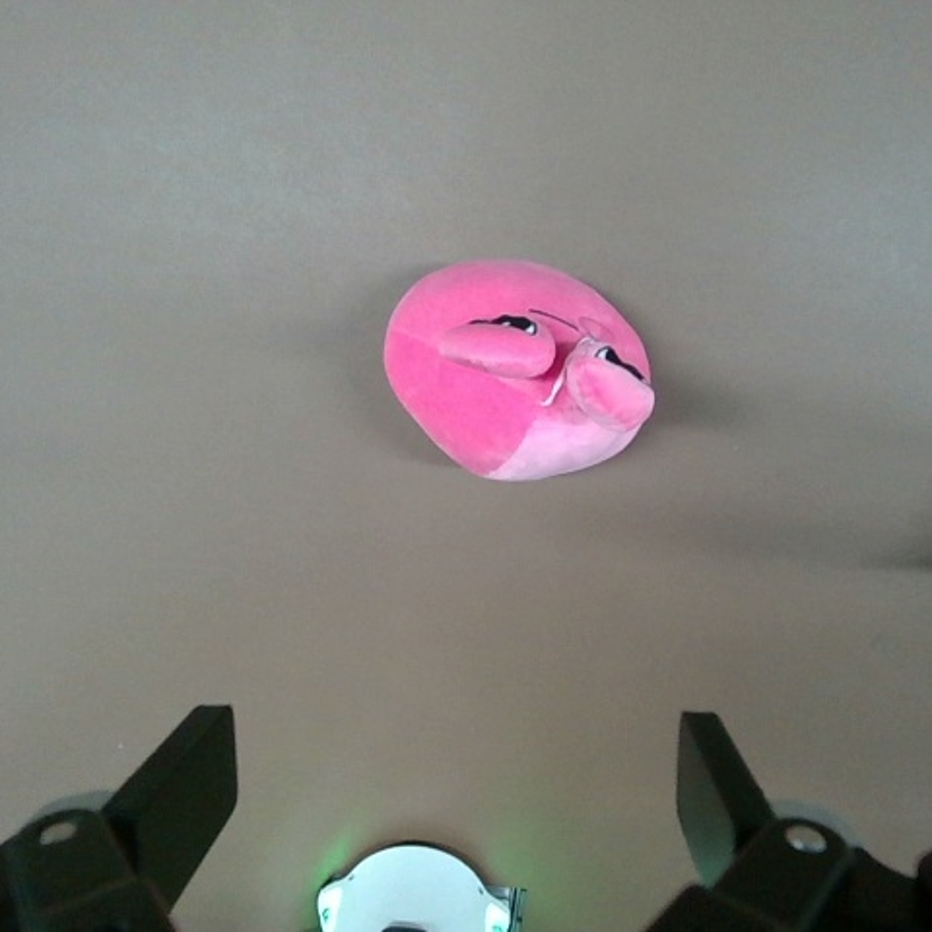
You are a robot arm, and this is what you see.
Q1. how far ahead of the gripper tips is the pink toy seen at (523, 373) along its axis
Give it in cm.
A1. 25.1

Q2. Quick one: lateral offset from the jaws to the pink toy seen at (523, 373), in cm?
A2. right 2.0

